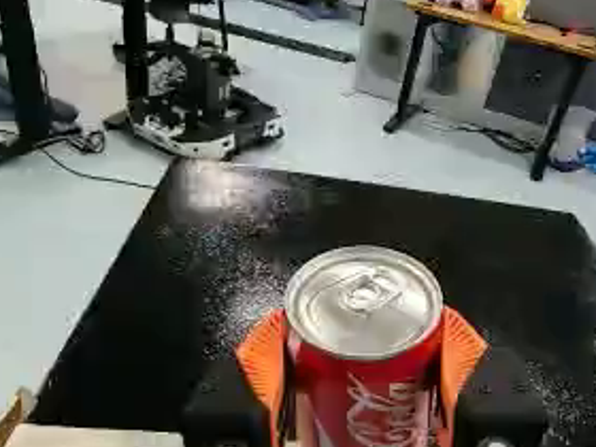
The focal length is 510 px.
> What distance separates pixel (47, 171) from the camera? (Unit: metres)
Around 2.079 metres
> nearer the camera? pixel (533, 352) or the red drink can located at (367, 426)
The red drink can located at (367, 426)
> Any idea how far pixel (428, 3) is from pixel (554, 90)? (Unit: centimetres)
Around 92.2 centimetres
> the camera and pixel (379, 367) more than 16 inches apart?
No
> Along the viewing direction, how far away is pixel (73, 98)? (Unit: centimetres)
Around 272.3 centimetres
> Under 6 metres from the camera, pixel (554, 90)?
Yes
